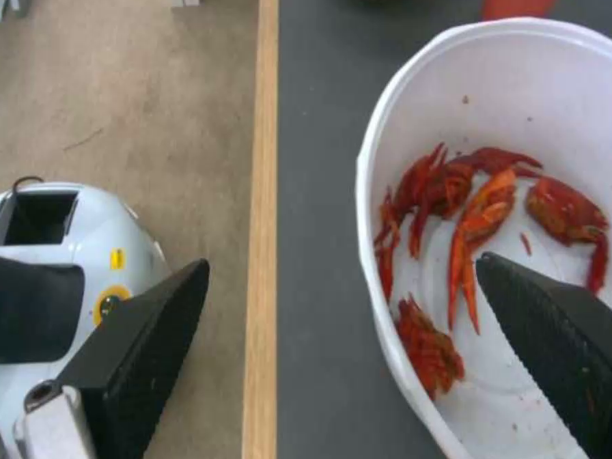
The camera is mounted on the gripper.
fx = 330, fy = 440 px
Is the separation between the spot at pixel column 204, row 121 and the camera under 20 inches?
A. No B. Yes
A

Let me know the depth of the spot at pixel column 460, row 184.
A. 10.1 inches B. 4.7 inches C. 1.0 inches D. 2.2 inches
A

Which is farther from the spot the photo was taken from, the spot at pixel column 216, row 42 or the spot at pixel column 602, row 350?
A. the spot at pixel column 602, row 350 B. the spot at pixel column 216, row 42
B

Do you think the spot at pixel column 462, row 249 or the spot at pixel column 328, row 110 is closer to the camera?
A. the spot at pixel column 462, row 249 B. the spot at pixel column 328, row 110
A

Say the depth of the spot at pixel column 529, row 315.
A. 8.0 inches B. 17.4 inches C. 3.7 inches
C

